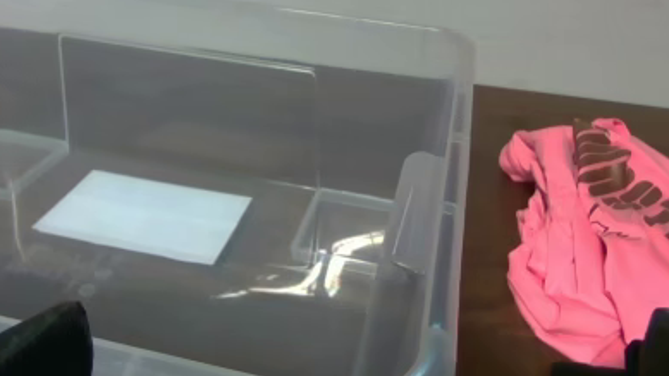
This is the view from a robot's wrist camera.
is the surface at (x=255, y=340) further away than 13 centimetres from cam yes
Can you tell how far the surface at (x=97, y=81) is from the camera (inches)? 15.6 inches from the camera.
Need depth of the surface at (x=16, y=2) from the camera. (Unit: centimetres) 37.5 centimetres or so.
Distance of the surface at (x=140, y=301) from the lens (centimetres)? Roughly 32.9 centimetres from the viewpoint.
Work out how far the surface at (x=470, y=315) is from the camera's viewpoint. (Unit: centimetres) Estimated at 33.1 centimetres.
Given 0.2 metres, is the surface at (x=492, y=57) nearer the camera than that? no
